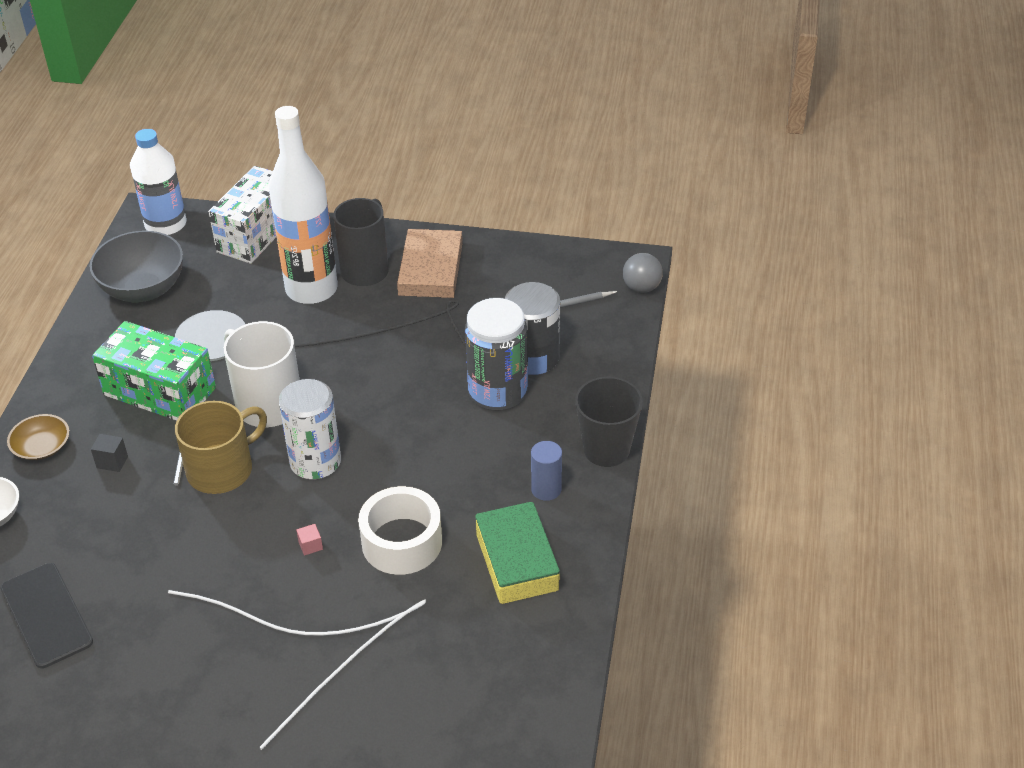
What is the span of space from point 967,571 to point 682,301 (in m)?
0.848

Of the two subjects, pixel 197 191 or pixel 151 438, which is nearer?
pixel 151 438

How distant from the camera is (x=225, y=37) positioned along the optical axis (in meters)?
3.927

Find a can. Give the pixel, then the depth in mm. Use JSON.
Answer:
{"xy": [310, 428], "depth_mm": 1843}

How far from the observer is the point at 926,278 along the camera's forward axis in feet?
10.555

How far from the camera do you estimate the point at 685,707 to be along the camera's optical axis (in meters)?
2.471

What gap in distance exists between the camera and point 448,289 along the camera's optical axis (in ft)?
7.034

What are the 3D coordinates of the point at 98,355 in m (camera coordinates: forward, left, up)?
(1.972, 0.542, 0.037)

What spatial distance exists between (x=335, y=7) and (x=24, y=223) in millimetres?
1101

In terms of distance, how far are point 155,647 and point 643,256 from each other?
33.99 inches

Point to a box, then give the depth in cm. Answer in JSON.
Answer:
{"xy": [244, 217], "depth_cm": 216.5}

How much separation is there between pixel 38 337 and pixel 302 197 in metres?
1.317

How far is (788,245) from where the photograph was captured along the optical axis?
3301 millimetres

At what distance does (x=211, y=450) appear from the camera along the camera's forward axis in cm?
184.3

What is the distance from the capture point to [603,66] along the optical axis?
12.492ft

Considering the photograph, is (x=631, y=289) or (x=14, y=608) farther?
(x=631, y=289)

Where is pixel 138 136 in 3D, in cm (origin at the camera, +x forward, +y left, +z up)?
(217.0, 53.9, 35.7)

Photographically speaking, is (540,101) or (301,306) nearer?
(301,306)

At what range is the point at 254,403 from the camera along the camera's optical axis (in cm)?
194.9
